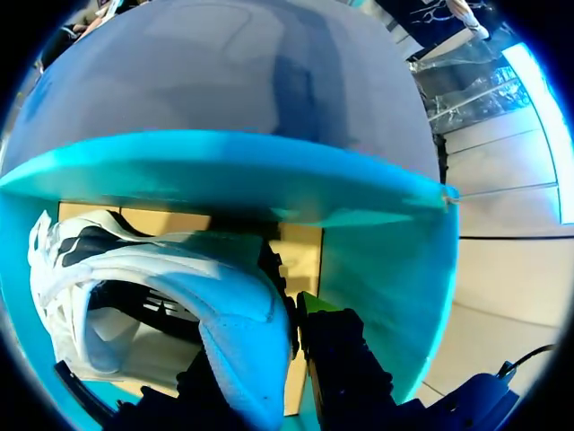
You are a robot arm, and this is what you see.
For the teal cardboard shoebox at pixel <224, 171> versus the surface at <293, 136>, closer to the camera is the teal cardboard shoebox at pixel <224, 171>.
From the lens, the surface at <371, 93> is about 0.224 meters away.
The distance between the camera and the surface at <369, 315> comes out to 0.100 meters.
